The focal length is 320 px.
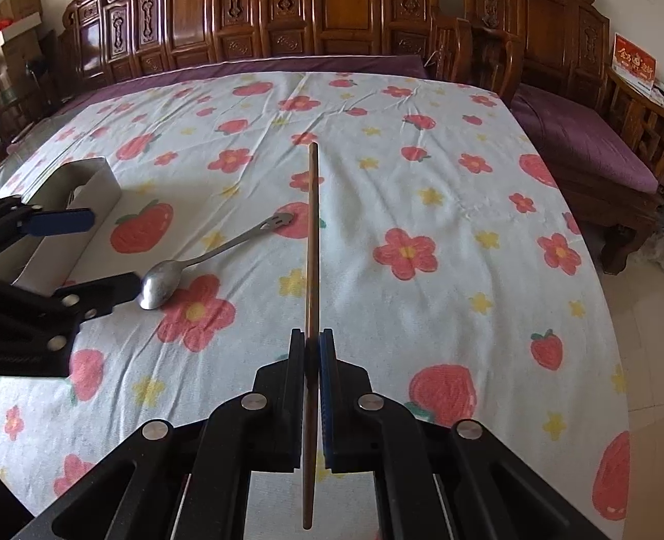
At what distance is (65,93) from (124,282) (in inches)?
84.13

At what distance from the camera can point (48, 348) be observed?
3.40 inches

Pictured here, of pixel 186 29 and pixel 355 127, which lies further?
pixel 186 29

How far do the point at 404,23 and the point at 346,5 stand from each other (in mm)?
225

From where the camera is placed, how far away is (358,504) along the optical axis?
0.487 ft

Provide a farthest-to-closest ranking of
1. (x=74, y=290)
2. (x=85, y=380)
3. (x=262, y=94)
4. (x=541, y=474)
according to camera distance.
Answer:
(x=262, y=94)
(x=85, y=380)
(x=541, y=474)
(x=74, y=290)

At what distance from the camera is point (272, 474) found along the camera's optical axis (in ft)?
0.524

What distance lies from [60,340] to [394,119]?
1.495 feet

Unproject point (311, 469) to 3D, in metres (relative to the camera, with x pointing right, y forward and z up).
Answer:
(-0.007, 0.104, -0.076)

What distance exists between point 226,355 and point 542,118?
0.898 m

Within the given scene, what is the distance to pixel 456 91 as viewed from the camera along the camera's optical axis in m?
0.504

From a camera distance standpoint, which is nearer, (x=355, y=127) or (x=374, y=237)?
(x=374, y=237)

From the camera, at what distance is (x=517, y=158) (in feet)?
1.188

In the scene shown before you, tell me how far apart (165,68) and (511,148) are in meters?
1.479

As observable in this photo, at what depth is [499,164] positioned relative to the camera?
35.0 centimetres

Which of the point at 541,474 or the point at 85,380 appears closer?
the point at 541,474

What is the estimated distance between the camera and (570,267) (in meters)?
0.249

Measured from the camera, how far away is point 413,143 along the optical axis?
0.373 metres

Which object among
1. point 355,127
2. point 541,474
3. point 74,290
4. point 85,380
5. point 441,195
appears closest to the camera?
point 74,290

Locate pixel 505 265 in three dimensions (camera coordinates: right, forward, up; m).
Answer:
(0.155, 0.252, 0.003)

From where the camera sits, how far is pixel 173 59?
3.546 feet

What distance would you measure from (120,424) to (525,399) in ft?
0.946

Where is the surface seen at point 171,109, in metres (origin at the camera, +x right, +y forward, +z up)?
(-0.301, 0.489, 0.305)
